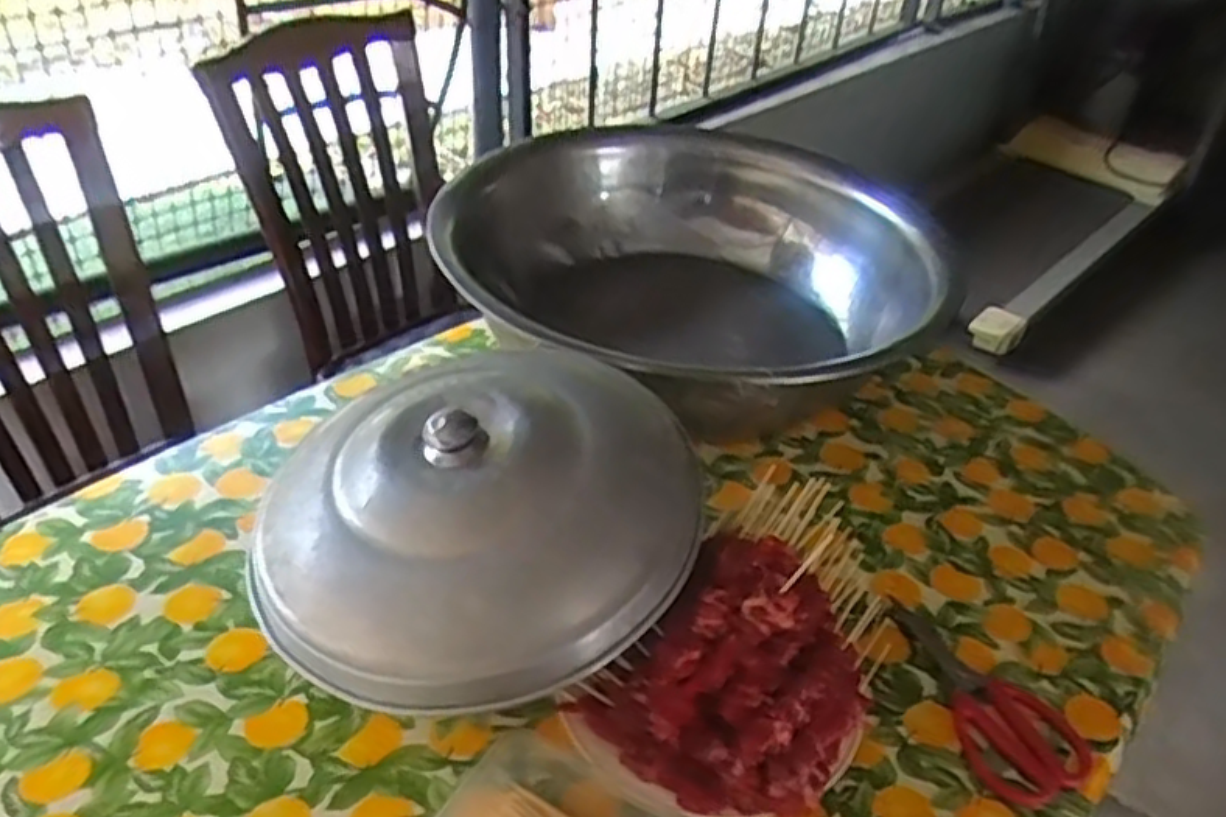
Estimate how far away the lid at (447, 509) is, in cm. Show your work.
Opposite edges: (252, 530), (704, 530)
Real span ≈ 35.4 cm
Span in the image = 704 - 252 = 452 px
Focal length ≈ 930 px
Depth = focal length × real span / span in the image = 930 × 35.4 / 452 = 72.8 cm
